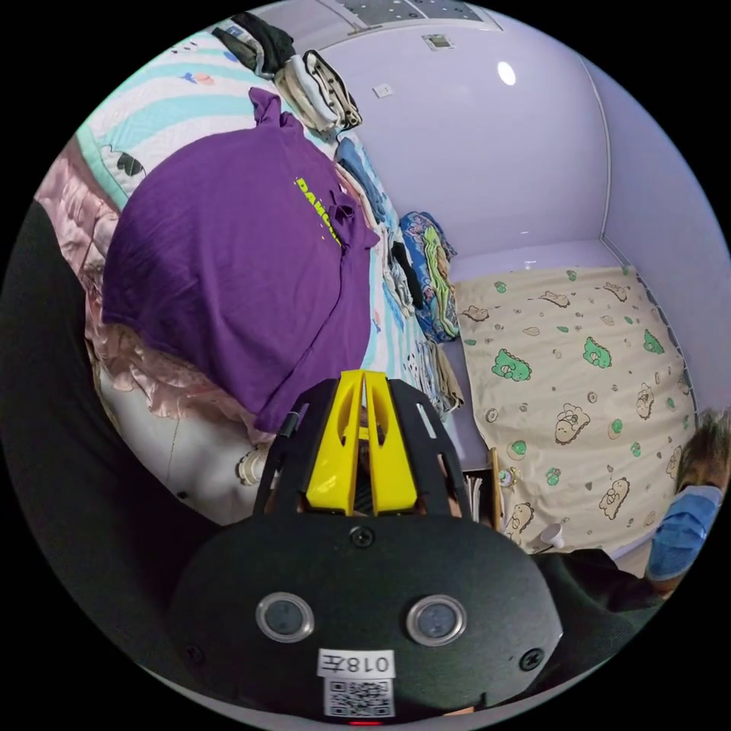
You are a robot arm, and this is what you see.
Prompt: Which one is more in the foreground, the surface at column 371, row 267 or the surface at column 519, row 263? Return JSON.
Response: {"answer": "surface at column 371, row 267"}

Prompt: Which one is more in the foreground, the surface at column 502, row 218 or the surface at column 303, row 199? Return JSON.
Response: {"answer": "surface at column 303, row 199"}

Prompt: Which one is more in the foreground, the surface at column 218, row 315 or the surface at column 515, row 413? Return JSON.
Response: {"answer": "surface at column 218, row 315"}

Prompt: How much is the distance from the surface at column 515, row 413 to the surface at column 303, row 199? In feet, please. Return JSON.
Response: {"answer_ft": 5.5}

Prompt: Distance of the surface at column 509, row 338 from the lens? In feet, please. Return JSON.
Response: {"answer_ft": 5.0}

